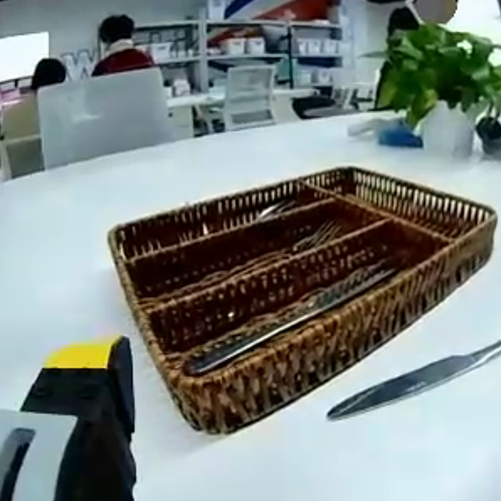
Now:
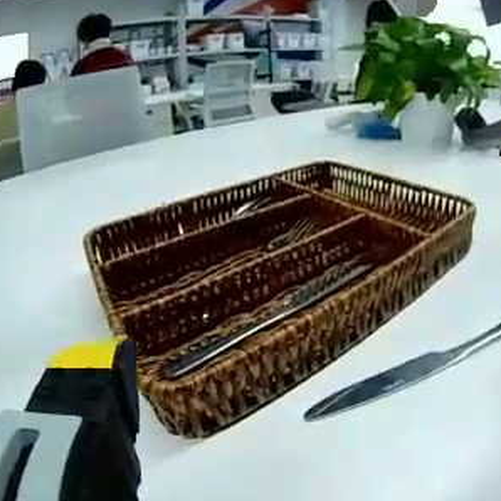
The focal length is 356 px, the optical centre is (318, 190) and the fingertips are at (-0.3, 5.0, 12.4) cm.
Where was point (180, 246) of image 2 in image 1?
[205, 245]
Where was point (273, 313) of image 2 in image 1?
[297, 314]
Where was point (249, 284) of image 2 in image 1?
[275, 285]
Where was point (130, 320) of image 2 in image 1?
[156, 316]
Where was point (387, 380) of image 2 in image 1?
[409, 382]
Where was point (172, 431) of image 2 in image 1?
[195, 426]
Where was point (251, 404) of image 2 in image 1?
[275, 402]
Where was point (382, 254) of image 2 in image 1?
[406, 259]
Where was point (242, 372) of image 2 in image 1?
[270, 369]
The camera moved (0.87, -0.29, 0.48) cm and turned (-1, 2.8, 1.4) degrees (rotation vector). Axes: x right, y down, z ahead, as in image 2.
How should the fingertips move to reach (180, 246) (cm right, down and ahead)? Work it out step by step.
Same point in image 1: (205, 245)
Lens distortion: small
With the camera's turn undone = (205, 245) rotated by (1, -2.8, -1.4) degrees = (187, 243)
Parallax in x = 187 − 180 = 7 px, too small to triangulate
Depth by eye ≈ 31.6 cm
Right of the camera ≈ -13.0 cm
Down from the camera ≈ 5.3 cm
From the fingertips = (right, down, depth) − fingertips = (-13.0, 5.3, 31.6) − (-0.3, 5.0, 12.4) = (-12.7, 0.3, 19.2) cm
Would closing now pinch that exact spot? no
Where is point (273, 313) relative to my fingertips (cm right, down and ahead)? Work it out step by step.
Same point in image 1: (297, 314)
Lens distortion: too large to triangulate
Depth by eye ≈ 27.1 cm
Right of the camera ≈ -3.6 cm
Down from the camera ≈ 9.9 cm
From the fingertips = (right, down, depth) − fingertips = (-3.6, 9.9, 27.1) − (-0.3, 5.0, 12.4) = (-3.3, 4.9, 14.7) cm
Would closing now pinch that exact spot? no
